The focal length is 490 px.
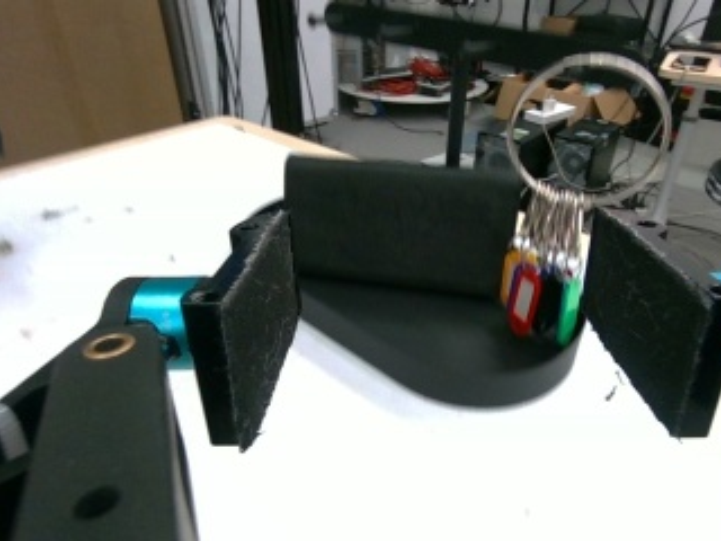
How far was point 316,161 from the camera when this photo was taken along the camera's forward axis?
0.391 meters

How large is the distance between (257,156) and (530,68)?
16.94 inches

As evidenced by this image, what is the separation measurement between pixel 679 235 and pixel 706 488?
1.842m

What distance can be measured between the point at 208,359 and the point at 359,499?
0.199 meters

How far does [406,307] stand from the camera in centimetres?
37.4

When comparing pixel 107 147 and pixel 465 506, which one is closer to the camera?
pixel 465 506

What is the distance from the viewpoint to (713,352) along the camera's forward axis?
0.069 metres

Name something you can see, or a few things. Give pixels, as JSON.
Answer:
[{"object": "key ring", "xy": [595, 107]}]

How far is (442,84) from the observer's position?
2900 mm

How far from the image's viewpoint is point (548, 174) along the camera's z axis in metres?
1.742

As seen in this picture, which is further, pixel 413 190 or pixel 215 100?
pixel 215 100

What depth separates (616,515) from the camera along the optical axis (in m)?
0.231

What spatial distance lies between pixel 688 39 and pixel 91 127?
2031 mm

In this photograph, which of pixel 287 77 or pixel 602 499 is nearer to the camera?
pixel 602 499

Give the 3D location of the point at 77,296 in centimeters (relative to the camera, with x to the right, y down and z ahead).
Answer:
(-21.8, 2.0, 39.9)

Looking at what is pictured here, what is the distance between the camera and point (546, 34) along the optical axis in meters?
0.284

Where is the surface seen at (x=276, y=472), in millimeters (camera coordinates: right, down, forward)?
(-44, 106, 262)

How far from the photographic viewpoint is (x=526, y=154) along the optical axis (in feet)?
5.268
